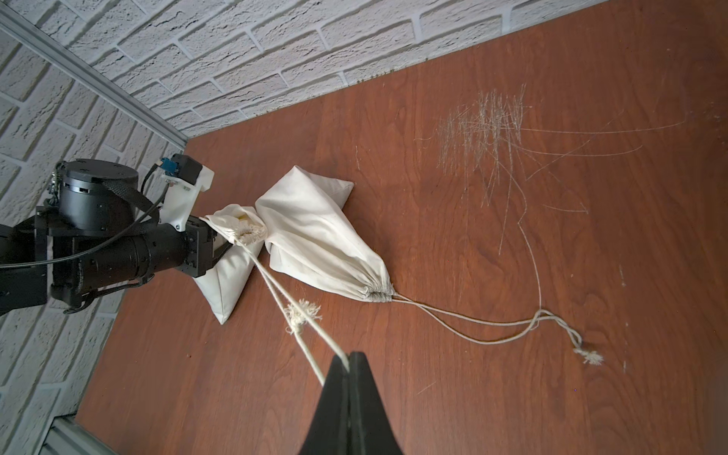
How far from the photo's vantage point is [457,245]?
339mm

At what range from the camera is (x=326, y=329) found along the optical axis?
0.37 meters

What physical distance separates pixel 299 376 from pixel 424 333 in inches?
7.38

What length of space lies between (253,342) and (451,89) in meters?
0.52

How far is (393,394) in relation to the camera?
30.6cm

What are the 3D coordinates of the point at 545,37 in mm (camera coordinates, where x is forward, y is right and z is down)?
(396, 302, -269)

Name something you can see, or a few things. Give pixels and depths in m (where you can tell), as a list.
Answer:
- taut cord (300, 311)
- desk (433, 374): 0.297 m

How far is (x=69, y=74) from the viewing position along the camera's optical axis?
0.63m

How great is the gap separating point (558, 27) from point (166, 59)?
0.78 meters

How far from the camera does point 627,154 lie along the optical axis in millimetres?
294

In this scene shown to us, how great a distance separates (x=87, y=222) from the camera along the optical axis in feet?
0.79

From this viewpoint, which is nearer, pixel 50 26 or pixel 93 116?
pixel 50 26

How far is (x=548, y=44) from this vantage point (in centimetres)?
39.0

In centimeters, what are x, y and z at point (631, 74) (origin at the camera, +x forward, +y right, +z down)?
(32.4, 35.7, -17.6)

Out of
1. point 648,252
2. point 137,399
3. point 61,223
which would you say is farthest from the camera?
point 137,399

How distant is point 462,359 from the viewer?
29.0 cm

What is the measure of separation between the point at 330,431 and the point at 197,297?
563 mm

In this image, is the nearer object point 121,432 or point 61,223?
point 61,223
